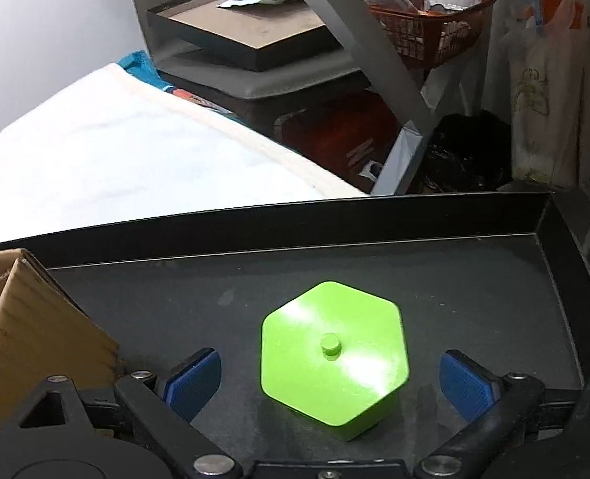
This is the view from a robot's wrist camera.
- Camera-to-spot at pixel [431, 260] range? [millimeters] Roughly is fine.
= 196
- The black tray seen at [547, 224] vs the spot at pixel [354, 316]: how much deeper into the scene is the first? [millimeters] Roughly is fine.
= 46
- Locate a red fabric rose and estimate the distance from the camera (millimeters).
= not in this picture
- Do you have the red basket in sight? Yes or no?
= yes
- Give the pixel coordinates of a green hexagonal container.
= [336, 351]
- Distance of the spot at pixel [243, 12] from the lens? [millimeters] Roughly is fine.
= 598
